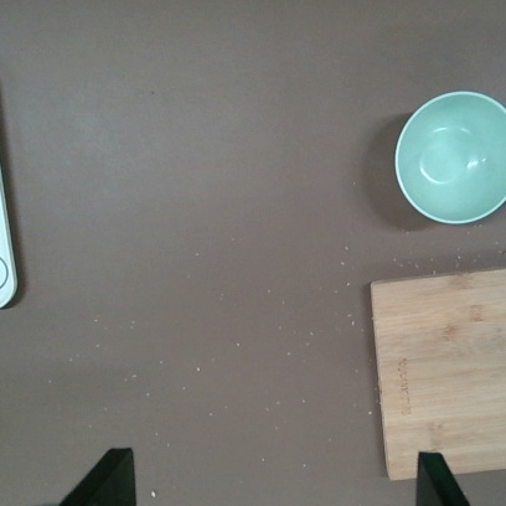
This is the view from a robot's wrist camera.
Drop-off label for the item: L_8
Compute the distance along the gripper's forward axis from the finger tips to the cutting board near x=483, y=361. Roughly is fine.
I'd say 36 centimeters.
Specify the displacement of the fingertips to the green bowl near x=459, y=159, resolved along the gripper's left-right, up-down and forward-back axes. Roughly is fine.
The green bowl near x=459, y=159 is 16 centimeters to the right, 15 centimeters up and 34 centimeters forward.
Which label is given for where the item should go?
L_8
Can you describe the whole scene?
A plain brownish-grey surface is sprinkled with tiny pale crumbs or grains. A mint green bowl sits at the upper right above a light wooden board, and a pale object with a rounded end pokes in from the left edge. Two dark gripper fingers are visible along the bottom.
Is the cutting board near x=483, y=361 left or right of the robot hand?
I'm going with right.
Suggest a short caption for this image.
Crumb-strewn surface with bowl and board
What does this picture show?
It shows a brownish-grey surface scattered with small pale crumbs, with a mint green bowl and a wooden board on the right and part of a pale object at the left edge.
